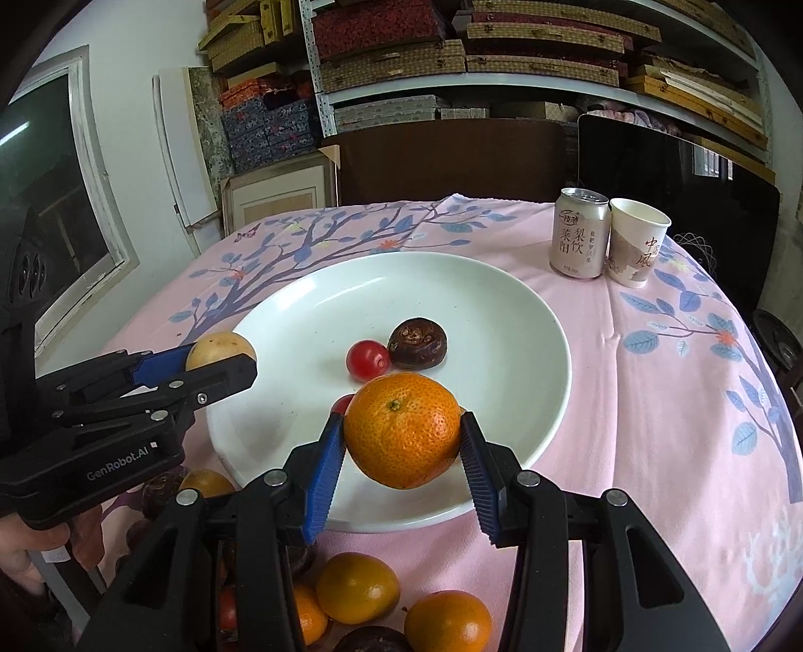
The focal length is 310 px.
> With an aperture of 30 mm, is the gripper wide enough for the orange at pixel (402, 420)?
Nope
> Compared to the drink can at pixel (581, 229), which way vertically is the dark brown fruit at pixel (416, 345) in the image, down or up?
down
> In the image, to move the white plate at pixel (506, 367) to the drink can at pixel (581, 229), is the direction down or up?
up
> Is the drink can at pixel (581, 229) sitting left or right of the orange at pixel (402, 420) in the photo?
right
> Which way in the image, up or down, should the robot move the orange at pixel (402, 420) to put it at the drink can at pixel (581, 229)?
up
